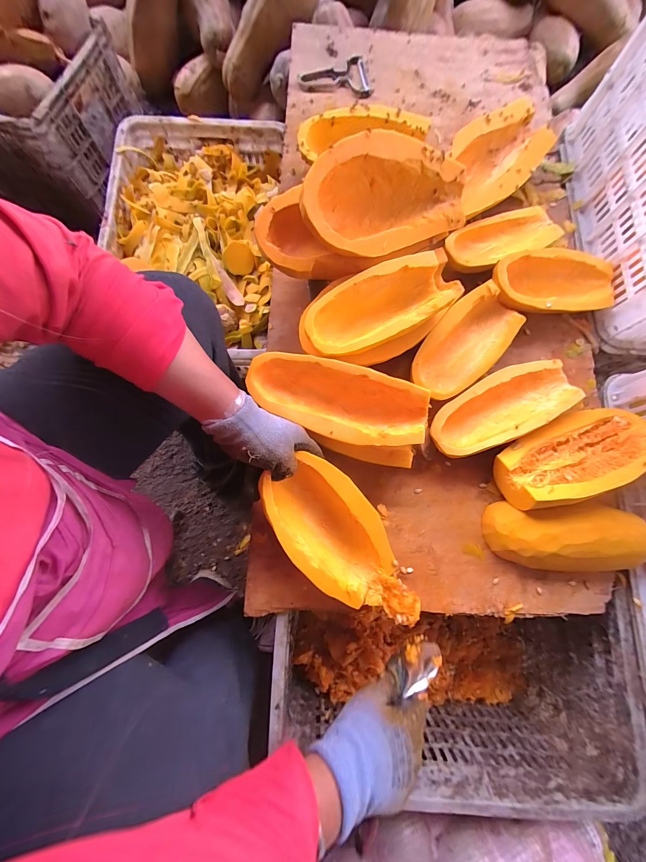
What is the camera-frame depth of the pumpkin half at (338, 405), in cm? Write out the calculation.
Edge pixels: (246, 377), (427, 424)
Physical span across the line of sight ~ 26.0 cm
Span in pixels = sqrt((427 - 246)**2 + (424 - 377)**2) = 187 px
Focal length ~ 310 px
Depth = focal length * physical span / span in pixels = 310 * 26.0 / 187 = 43.1 cm
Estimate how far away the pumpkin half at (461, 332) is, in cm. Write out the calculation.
Edge pixels: (499, 291), (413, 383)
Physical span across the line of sight ~ 20.0 cm
Span in pixels = sqrt((499 - 413)**2 + (383 - 291)**2) = 126 px
Depth = focal length * physical span / span in pixels = 310 * 20.0 / 126 = 49.2 cm
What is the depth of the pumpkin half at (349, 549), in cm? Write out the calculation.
Edge pixels: (286, 477), (408, 625)
Physical span across the line of sight ~ 25.8 cm
Span in pixels = sqrt((408 - 286)**2 + (625 - 477)**2) = 192 px
Depth = focal length * physical span / span in pixels = 310 * 25.8 / 192 = 41.7 cm
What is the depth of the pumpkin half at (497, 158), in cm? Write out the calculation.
Edge pixels: (462, 205), (556, 137)
Physical span across the line of sight ~ 21.2 cm
Span in pixels = sqrt((556 - 462)**2 + (205 - 137)**2) = 116 px
Depth = focal length * physical span / span in pixels = 310 * 21.2 / 116 = 56.7 cm
